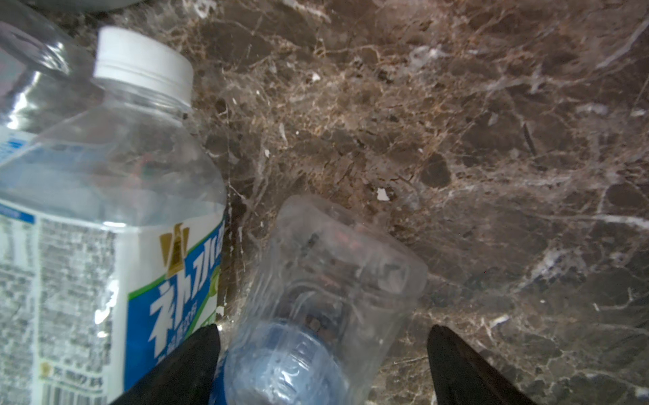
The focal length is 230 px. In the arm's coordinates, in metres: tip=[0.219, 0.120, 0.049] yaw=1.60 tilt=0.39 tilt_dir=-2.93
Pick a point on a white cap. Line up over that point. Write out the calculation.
White cap: at (136, 61)
Where the gripper would land: (324, 295)
Offset right in the image ≈ -0.062 m
Offset up in the image ≈ 0.100 m
Image right, in the arm's axes = (cos(yaw), sin(yaw)) = (cos(1.60), sin(1.60)) = (-0.029, 1.000)
Image up, in the arm's axes = (-sin(yaw), cos(yaw)) = (-1.000, -0.029)
Move = offset right × image right + offset up × image up = -0.062 × (-0.029, 1.000) + 0.100 × (-1.000, -0.029) = (-0.098, -0.065) m
Target = tip + move = (0.219, 0.120) + (-0.098, -0.065) = (0.121, 0.055) m
Length of the move = √((-0.098)² + (-0.065)²) = 0.118 m
Lined up before the move (within 0.02 m)? 0.118 ≥ 0.02, so no
